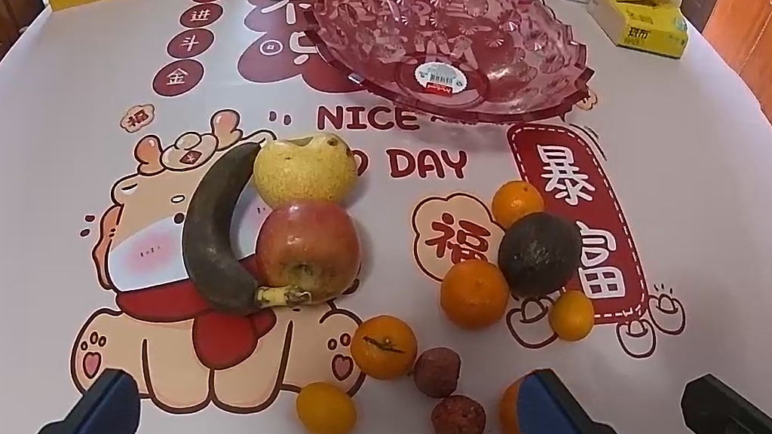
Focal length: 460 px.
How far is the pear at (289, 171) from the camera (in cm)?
32.2
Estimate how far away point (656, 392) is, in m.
0.268
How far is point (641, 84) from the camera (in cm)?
46.6
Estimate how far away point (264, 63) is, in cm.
46.0
